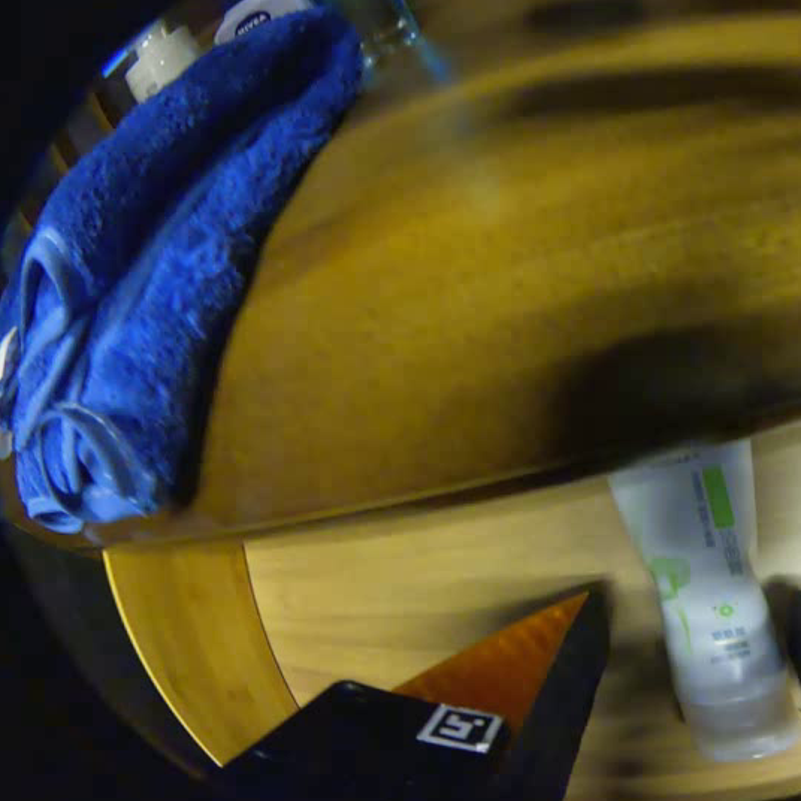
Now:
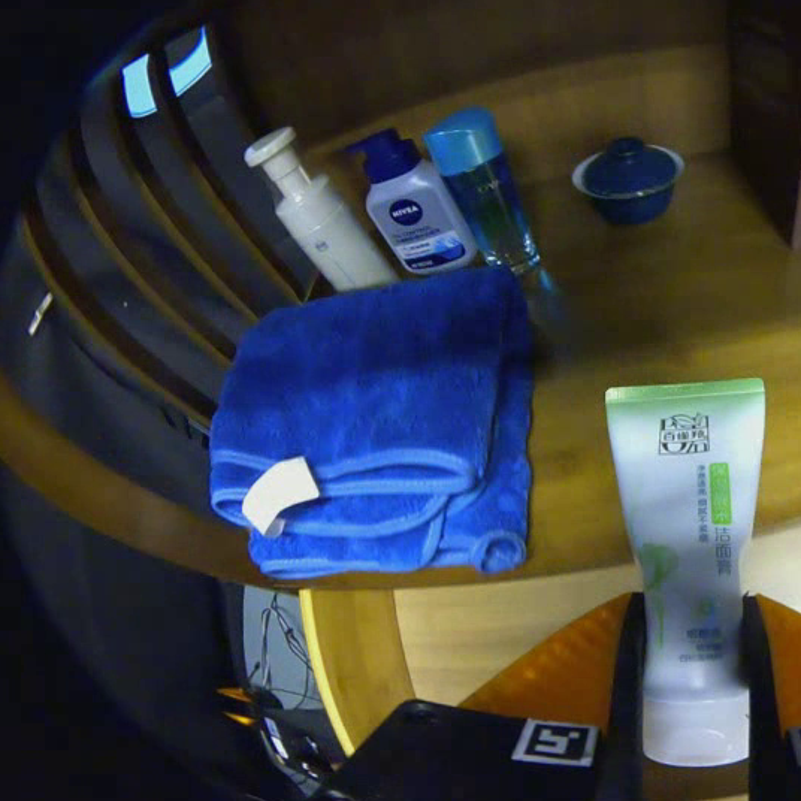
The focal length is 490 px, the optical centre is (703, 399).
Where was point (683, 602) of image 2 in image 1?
moved
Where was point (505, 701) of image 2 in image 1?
on the gripper
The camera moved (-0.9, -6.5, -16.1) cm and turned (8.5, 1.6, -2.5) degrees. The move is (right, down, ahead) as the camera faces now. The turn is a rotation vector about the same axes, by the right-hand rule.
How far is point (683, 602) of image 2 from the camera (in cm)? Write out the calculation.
Match in image 1: it moved, so can't triangulate
Estimated depth ~ 12.0 cm
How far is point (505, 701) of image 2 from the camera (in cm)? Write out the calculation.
Match in image 1: it moves with the camera, so can't triangulate
Estimated depth ~ 7.0 cm
